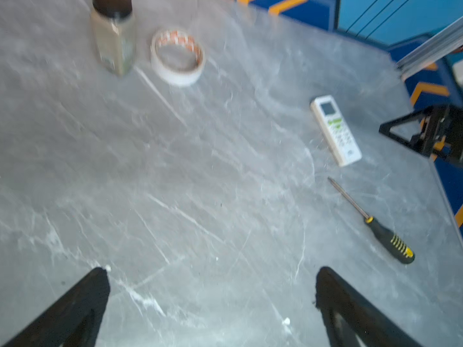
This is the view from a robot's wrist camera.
### Which object has the greater depth, the white remote seen at <340, 138> or the jar seen at <111, 12>?
the white remote

### How long is the white remote seen at <340, 138> physically?
approximately 143mm

